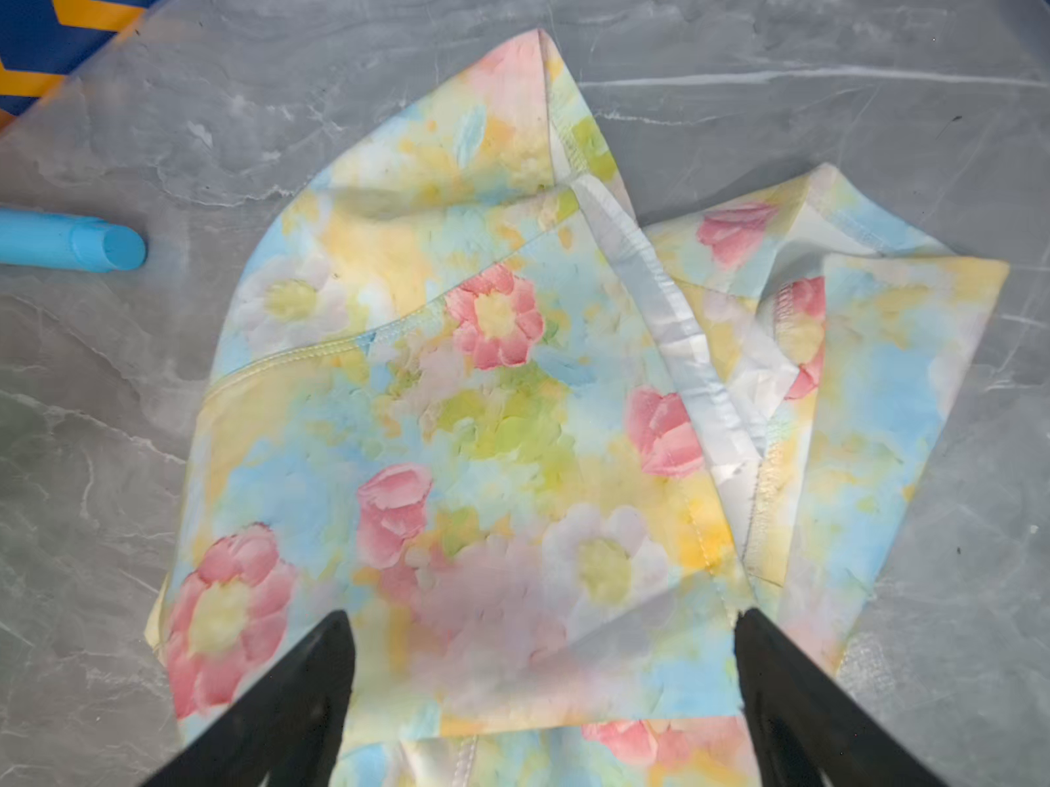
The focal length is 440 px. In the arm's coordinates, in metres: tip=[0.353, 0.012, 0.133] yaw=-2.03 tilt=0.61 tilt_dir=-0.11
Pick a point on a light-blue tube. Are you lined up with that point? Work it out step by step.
Light-blue tube: at (26, 241)
Going straight down, the gripper lands at: (584, 544)
Gap right in the image ≈ -0.334 m
Gap up in the image ≈ 0.146 m
Image right, in the arm's axes = (cos(yaw), sin(yaw)) = (cos(-2.03), sin(-2.03)) = (-0.443, -0.896)
Image up, in the arm's axes = (-sin(yaw), cos(yaw)) = (0.896, -0.443)
Move = gap right × image right + gap up × image up = -0.334 × (-0.443, -0.896) + 0.146 × (0.896, -0.443) = (0.279, 0.235) m
Target = tip + move = (0.353, 0.012) + (0.279, 0.235) = (0.632, 0.247) m
Length of the move = √(0.279² + 0.235²) = 0.365 m
Lined up (within 0.02 m)? 0.365 ≥ 0.02, so no
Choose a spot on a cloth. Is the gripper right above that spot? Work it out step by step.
Cloth: at (533, 446)
Going straight down, the gripper lands at: (584, 544)
Gap right in the image ≈ -0.021 m
Gap up in the image ≈ 0.034 m
Image right, in the arm's axes = (cos(yaw), sin(yaw)) = (cos(-2.03), sin(-2.03)) = (-0.443, -0.896)
Image up, in the arm's axes = (-sin(yaw), cos(yaw)) = (0.896, -0.443)
Move = gap right × image right + gap up × image up = -0.021 × (-0.443, -0.896) + 0.034 × (0.896, -0.443) = (0.040, 0.004) m
Target = tip + move = (0.353, 0.012) + (0.040, 0.004) = (0.393, 0.016) m
Length of the move = √(0.040² + 0.004²) = 0.040 m
Lined up (within 0.02 m)? 0.040 ≥ 0.02, so no
